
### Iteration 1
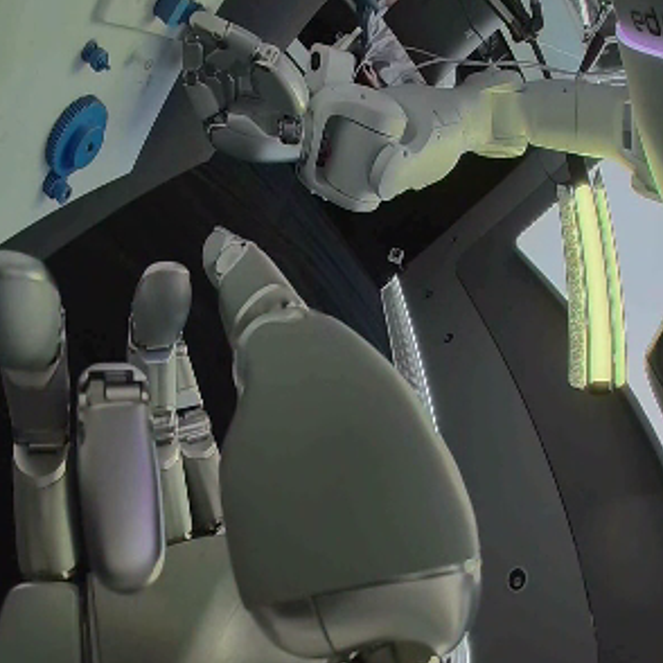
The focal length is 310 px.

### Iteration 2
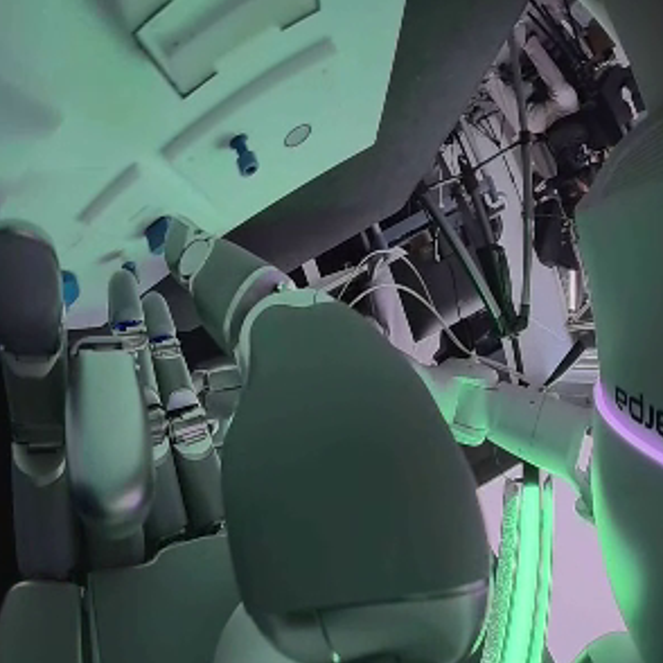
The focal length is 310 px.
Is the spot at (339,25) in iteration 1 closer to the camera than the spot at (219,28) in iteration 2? no
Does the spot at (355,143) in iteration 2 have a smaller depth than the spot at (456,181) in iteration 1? yes
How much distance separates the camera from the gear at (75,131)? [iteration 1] 15.5 centimeters
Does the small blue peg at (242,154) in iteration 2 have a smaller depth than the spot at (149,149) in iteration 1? yes
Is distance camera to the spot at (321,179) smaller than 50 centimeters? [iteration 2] yes
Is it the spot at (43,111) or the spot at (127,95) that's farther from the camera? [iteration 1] the spot at (127,95)
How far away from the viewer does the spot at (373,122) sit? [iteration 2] 26.3 centimeters
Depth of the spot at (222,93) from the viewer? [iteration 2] 13.8 centimeters
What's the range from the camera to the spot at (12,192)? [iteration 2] 8.5 centimeters
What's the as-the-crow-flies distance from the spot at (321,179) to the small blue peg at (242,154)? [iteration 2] 16.6 centimeters
